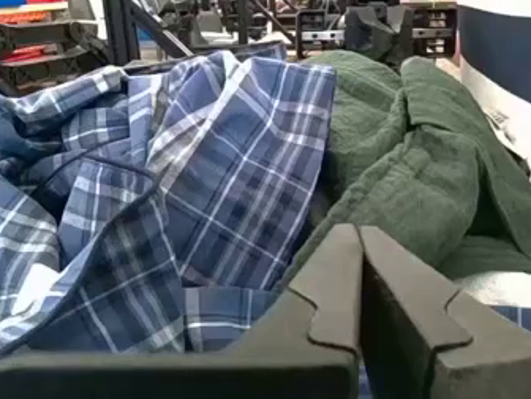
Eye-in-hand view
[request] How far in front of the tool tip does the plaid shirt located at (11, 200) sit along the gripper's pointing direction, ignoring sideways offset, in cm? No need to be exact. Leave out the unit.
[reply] 13
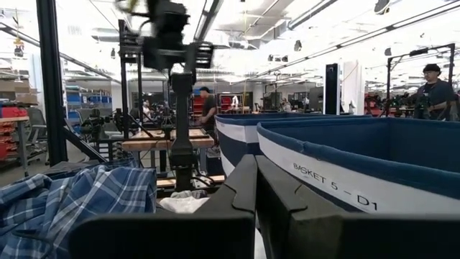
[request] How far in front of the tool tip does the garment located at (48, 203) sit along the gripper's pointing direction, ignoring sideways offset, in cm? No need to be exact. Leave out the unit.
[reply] 11
